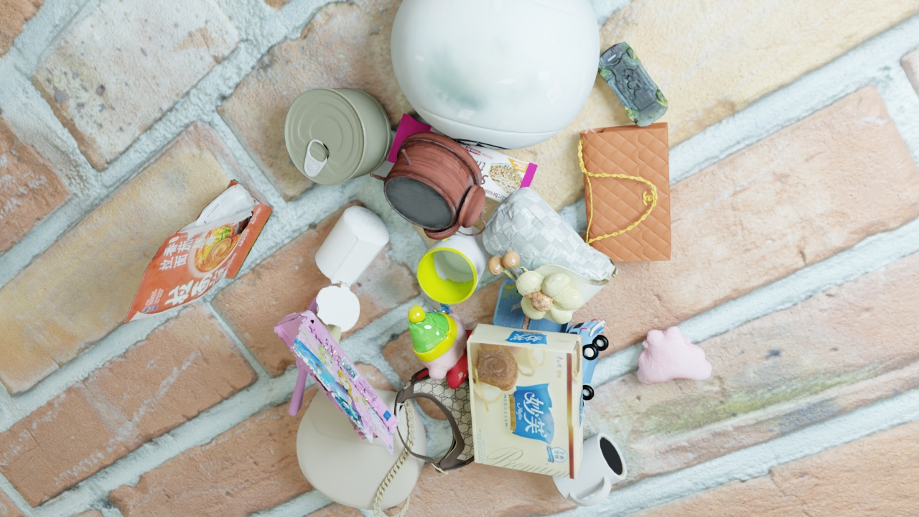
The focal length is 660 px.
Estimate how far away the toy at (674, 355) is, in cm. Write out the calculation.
Edge pixels: (638, 365), (711, 365)
Real size ≈ 10.2 cm
Apparent size = 711 − 638 = 73 px
Depth = focal length × real size / apparent size = 660 × 10.2 / 73 = 92.2 cm
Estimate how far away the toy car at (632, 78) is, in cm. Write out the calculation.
Edge pixels: (606, 49), (656, 121)
Real size ≈ 10.7 cm
Apparent size = √((656 − 606)² + (121 − 49)²) = 88 px
Depth = focal length × real size / apparent size = 660 × 10.7 / 88 = 80.2 cm
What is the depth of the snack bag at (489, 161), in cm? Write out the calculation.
Edge pixels: (395, 133), (530, 186)
Real size ≈ 19.7 cm
Apparent size = √((530 − 395)² + (186 − 133)²) = 145 px
Depth = focal length × real size / apparent size = 660 × 19.7 / 145 = 89.7 cm
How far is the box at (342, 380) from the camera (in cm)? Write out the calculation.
Edge pixels: (286, 315), (392, 450)
Real size ≈ 24.5 cm
Apparent size = √((392 − 286)² + (450 − 315)²) = 172 px
Depth = focal length × real size / apparent size = 660 × 24.5 / 172 = 94.0 cm
